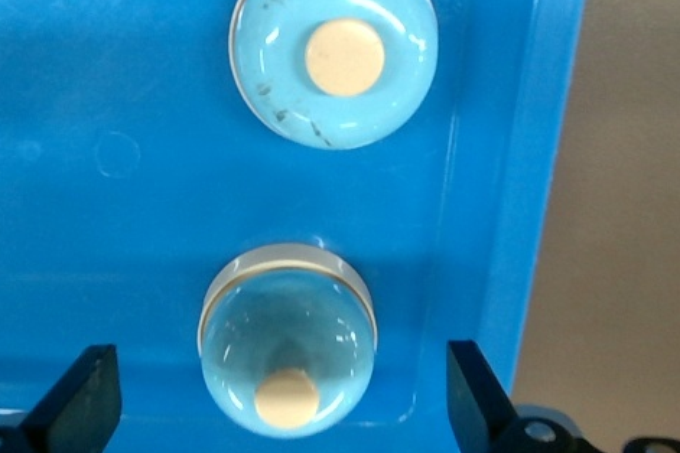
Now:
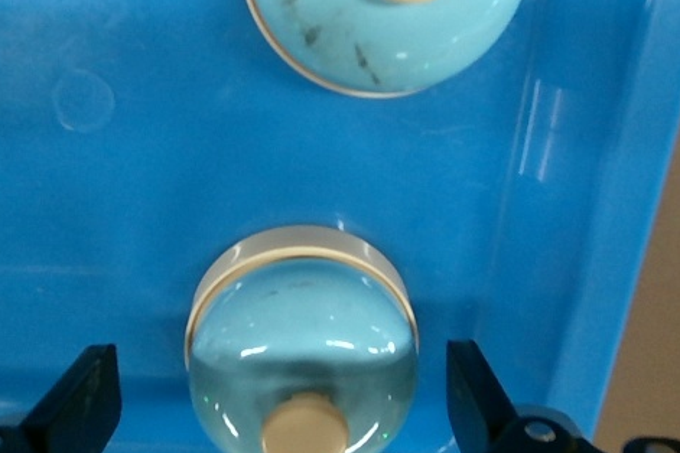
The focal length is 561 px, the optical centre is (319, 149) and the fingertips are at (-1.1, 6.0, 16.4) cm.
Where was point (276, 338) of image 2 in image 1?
[266, 330]
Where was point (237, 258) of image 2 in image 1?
[237, 269]
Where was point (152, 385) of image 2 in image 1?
[172, 370]
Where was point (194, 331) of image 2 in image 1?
[204, 325]
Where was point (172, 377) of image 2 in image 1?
[189, 361]
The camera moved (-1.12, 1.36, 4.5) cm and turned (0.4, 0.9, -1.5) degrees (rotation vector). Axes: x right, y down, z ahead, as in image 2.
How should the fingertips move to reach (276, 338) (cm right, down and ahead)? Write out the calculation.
Match in image 1: (266, 330)
Lens distortion: small
Corrected for the turn = (266, 330) rotated by (-0.4, -0.9, 1.5) degrees = (252, 333)
Parallax in x = 252 - 276 = -24 px
Pixels from centre = 252 - 319 = -67 px
Depth = (focal length * move right - pixels from centre * move ahead) / parallax = (561 * (-1.12) - (-67) * 4.5) / (-24) = (-628.32 - (-301.5)) / (-24) = -326.82 / (-24) = 13.6 cm
Right of the camera = (x - centre x) * depth / focal length = (276 - 319) * 13.6 / 561 = -1.0 cm
Down from the camera = (y - centre y) * depth / focal length = (338 - 149) * 13.6 / 561 = 4.6 cm
From the fingertips = (right, down, depth) - fingertips = (-1.0, 4.6, 13.6) - (-1.1, 6.0, 16.4) = (0.1, -1.4, -2.8) cm
If I closed now, would that point be between the fingertips? maybe
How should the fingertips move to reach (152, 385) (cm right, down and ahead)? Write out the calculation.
Match in image 1: (172, 370)
Lens distortion: small, but the point shifts too little to triangulate reliably
Estimated depth ~ 16.8 cm
Right of the camera ~ -5.1 cm
Down from the camera ~ 7.2 cm
From the fingertips = (right, down, depth) - fingertips = (-5.1, 7.2, 16.8) - (-1.1, 6.0, 16.4) = (-4.0, 1.2, 0.4) cm
If I closed now, would that point be between the fingertips? maybe
